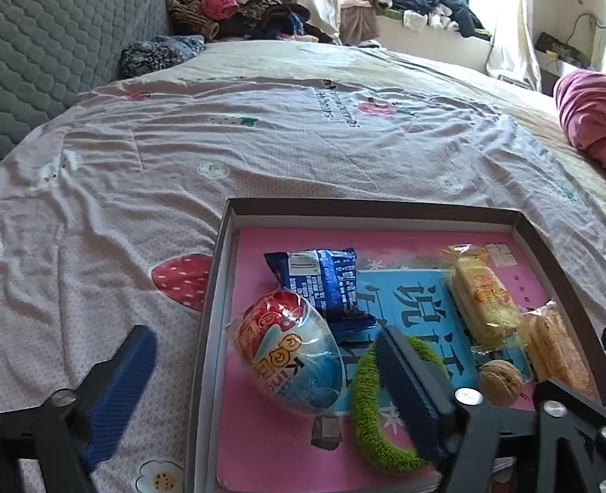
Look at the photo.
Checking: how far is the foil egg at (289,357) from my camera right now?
5.9 inches
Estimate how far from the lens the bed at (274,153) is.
14.9 inches
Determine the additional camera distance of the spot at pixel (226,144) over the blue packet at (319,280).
6.6 inches
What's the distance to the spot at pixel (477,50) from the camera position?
85.3 inches
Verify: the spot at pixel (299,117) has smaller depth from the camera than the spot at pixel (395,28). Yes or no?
yes
